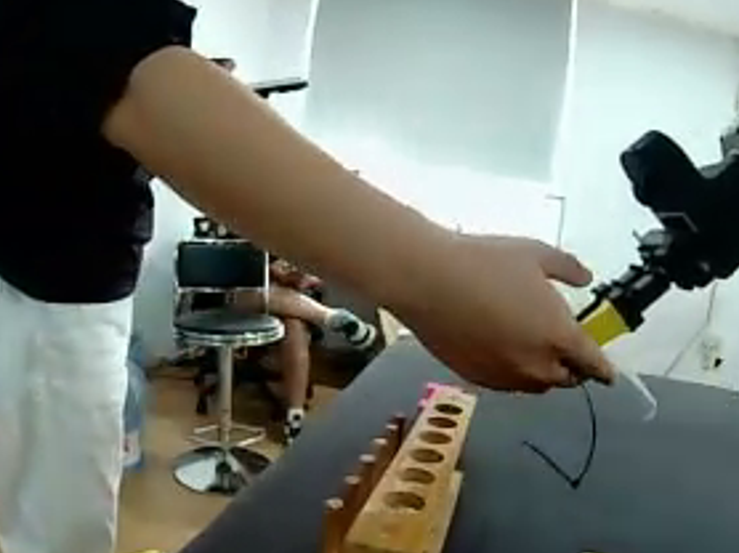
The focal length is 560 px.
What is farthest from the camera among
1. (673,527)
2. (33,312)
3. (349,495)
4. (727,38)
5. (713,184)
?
(727,38)

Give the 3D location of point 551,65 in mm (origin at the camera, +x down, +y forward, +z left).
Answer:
(-1177, 2798, -976)

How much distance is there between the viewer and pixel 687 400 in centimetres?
82.3

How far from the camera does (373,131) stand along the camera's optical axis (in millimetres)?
3115

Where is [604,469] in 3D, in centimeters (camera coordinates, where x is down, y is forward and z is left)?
(19.7, 52.8, -25.0)

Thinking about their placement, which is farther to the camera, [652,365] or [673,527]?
[652,365]

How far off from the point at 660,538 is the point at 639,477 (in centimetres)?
13.0

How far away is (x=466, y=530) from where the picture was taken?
393 mm

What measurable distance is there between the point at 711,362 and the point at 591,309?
2.981m

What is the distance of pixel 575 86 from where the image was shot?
2791 mm

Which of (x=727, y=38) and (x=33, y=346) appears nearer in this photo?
(x=33, y=346)

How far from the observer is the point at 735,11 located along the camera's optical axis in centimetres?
228.9

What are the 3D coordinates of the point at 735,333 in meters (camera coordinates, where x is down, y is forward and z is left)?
(0.253, 2.683, -2.071)

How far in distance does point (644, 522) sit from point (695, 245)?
0.247m

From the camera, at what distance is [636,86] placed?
2703mm

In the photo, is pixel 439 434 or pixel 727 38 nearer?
pixel 439 434

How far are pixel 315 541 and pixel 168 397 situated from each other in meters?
2.407

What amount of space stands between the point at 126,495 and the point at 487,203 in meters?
2.262

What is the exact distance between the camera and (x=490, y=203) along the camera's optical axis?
2961mm

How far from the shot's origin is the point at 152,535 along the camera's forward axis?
142.5 centimetres

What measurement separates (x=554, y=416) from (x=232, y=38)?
114.67 inches

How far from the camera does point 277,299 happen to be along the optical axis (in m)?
2.106

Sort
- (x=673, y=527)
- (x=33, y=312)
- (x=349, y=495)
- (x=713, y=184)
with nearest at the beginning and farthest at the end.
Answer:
(x=349, y=495) → (x=713, y=184) → (x=673, y=527) → (x=33, y=312)
